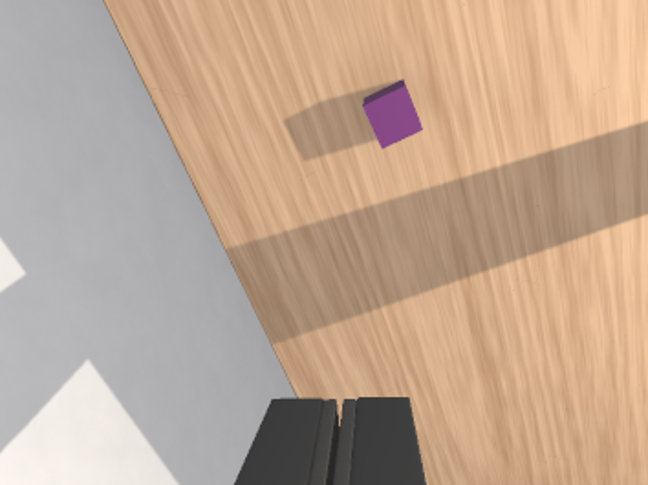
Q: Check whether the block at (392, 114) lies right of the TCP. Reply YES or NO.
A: YES
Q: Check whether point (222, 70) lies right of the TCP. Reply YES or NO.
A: NO
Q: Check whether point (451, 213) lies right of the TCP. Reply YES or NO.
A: YES
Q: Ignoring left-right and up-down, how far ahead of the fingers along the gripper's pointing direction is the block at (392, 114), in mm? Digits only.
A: 280
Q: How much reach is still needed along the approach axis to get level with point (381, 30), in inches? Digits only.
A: 12.1
